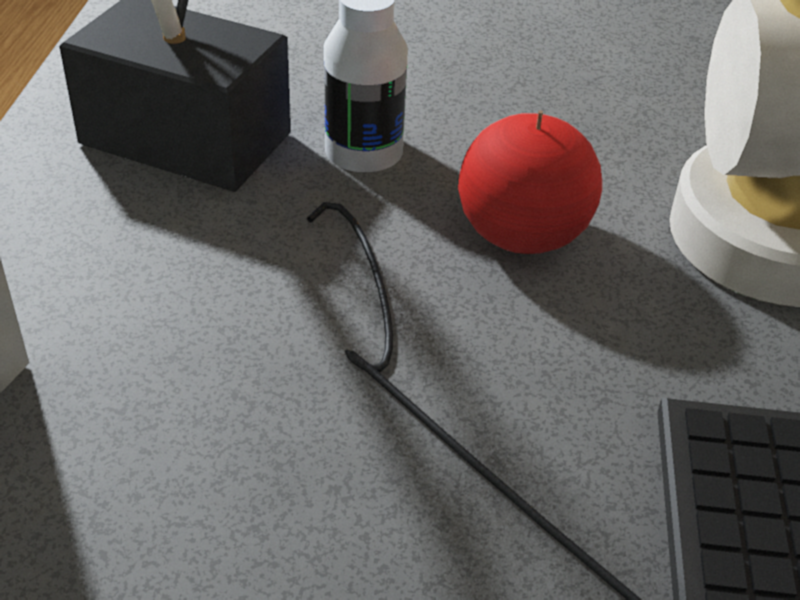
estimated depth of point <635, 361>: 21.1 inches.
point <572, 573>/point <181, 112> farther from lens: Point <181, 112>.
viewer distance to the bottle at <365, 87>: 23.8 inches.
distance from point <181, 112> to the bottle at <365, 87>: 4.0 inches.
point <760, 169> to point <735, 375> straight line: 4.0 inches.
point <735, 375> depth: 21.0 inches.
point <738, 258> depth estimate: 22.0 inches.
